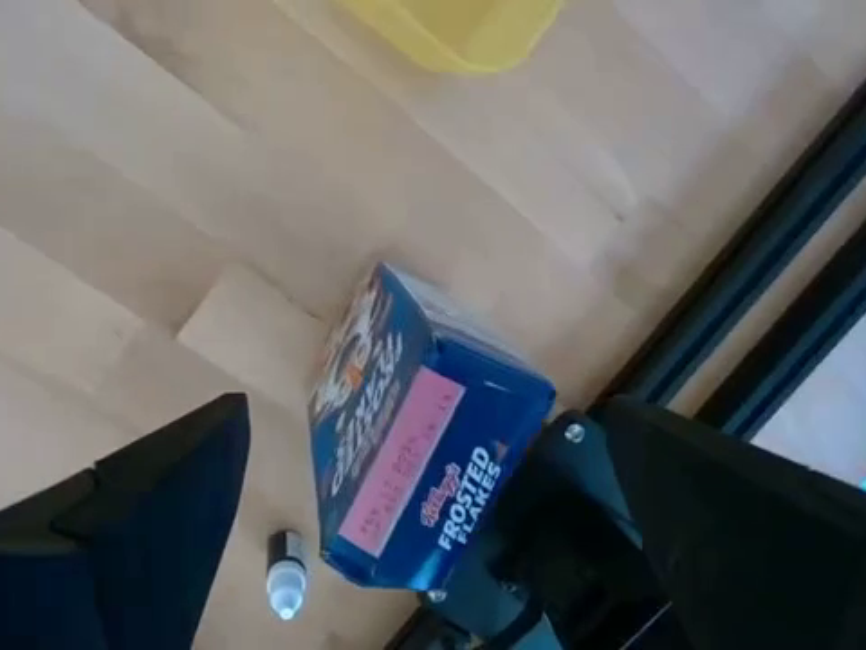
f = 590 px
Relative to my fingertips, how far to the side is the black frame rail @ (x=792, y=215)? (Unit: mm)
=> right by 184 mm
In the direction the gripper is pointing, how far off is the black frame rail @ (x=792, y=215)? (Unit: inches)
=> around 7.1 in
